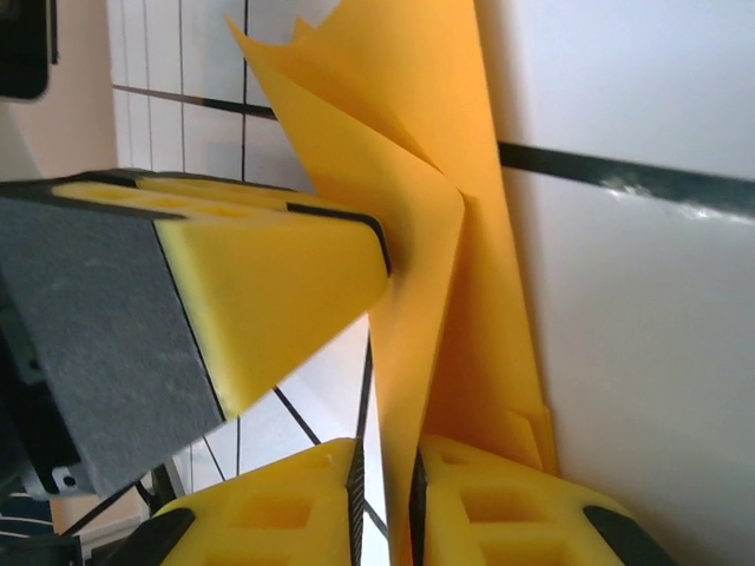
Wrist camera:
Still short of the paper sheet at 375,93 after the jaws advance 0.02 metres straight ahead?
Yes
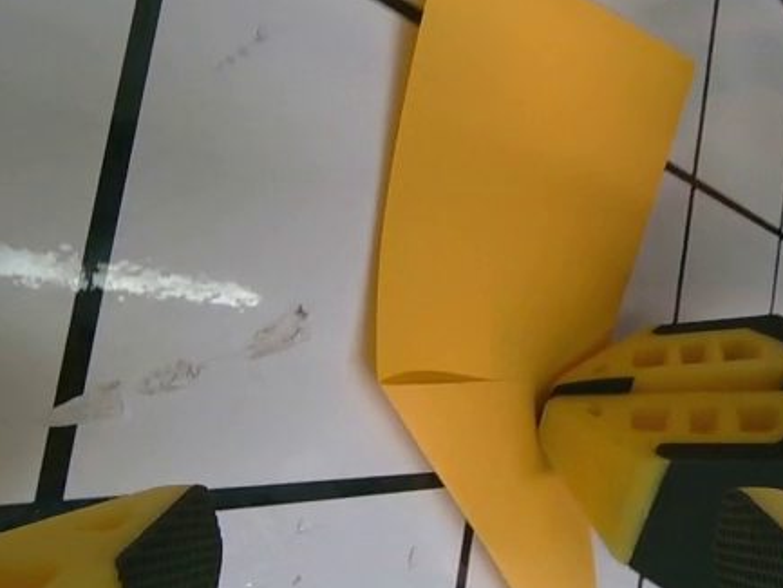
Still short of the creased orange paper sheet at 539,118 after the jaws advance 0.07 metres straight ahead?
Yes
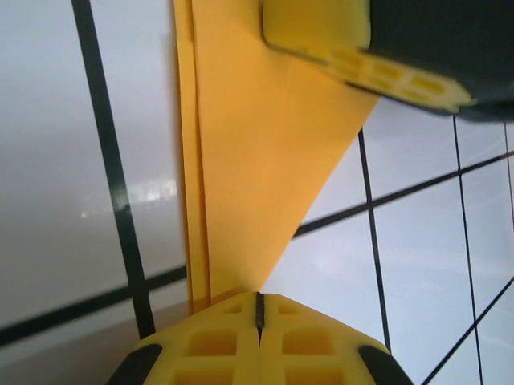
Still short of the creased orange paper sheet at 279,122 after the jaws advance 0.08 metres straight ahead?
No
